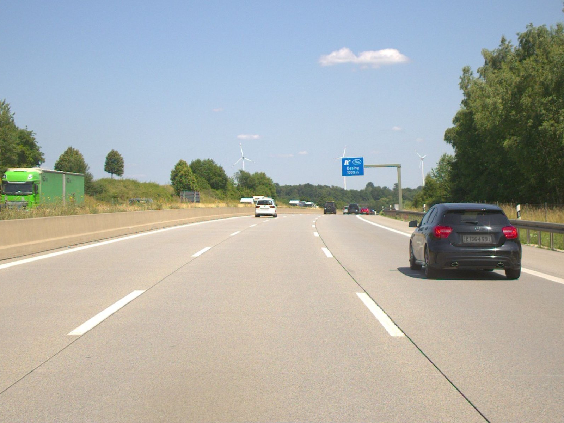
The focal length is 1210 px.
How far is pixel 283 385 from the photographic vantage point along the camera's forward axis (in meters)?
9.80

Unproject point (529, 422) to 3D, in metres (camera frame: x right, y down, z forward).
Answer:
(1.70, 1.44, 8.29)

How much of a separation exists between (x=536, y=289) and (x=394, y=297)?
3.15m

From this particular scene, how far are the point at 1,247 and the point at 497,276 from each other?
36.6ft

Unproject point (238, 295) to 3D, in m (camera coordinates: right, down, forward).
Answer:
(-0.66, 1.28, 18.47)

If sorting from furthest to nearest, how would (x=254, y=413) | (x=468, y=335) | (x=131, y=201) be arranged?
1. (x=131, y=201)
2. (x=468, y=335)
3. (x=254, y=413)

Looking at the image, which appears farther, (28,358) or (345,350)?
(345,350)

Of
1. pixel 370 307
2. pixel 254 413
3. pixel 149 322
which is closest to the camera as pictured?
pixel 254 413

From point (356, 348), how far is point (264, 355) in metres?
1.22

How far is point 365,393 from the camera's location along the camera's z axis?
9384mm

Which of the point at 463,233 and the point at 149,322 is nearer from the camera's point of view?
the point at 149,322

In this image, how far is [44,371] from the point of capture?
10363 millimetres

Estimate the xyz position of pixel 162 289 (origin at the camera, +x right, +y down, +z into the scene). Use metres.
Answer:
(-1.92, 1.24, 19.34)

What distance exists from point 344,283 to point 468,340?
27.4ft

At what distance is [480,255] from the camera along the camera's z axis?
20802mm

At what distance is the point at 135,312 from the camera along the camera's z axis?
610 inches

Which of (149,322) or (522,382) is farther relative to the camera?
(149,322)

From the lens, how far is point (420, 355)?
38.4ft

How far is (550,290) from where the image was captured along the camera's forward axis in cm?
2016

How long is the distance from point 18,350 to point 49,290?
293 inches

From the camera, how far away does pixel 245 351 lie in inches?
468

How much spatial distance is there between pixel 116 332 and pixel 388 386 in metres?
4.51

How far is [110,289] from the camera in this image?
19.1 m
